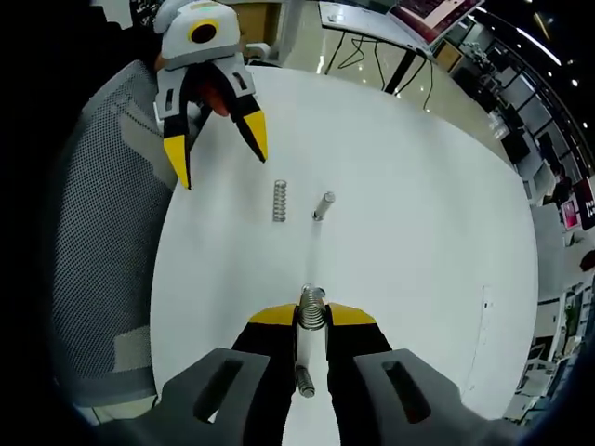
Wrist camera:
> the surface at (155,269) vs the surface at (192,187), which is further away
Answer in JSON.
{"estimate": "surface at (192,187)"}
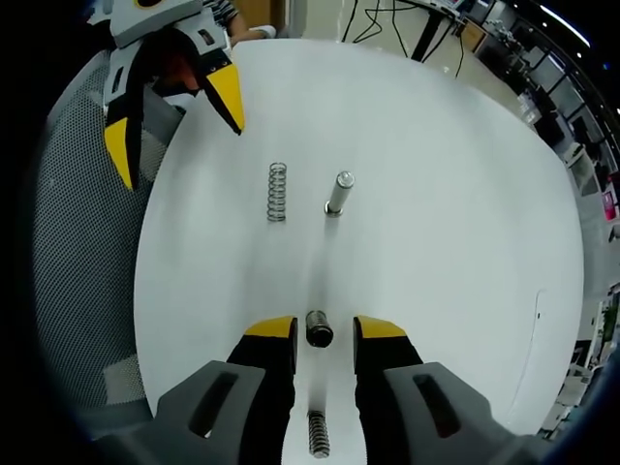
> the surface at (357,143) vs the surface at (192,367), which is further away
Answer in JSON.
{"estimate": "surface at (357,143)"}
